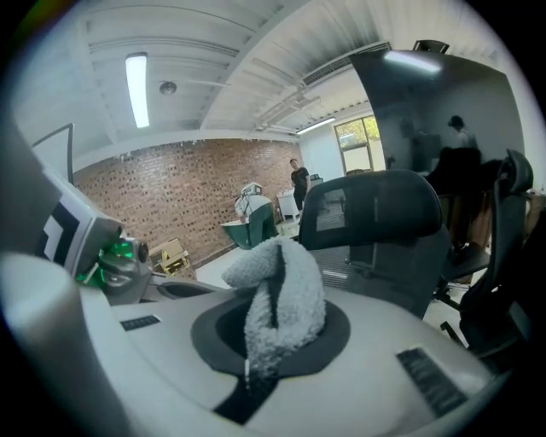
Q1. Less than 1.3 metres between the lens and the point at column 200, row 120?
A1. no

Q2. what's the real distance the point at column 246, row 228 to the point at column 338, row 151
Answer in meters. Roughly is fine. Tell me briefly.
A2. About 3.7 metres apart.

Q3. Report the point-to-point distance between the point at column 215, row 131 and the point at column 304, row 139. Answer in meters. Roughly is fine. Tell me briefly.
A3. Around 3.0 metres, point to point.

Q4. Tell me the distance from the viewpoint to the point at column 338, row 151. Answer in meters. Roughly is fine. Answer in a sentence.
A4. It's 3.6 metres away.

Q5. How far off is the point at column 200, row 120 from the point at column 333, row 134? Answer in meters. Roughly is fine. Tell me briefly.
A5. roughly 3.7 metres

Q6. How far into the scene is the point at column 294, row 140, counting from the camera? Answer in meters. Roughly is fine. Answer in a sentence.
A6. It's about 4.4 metres away.

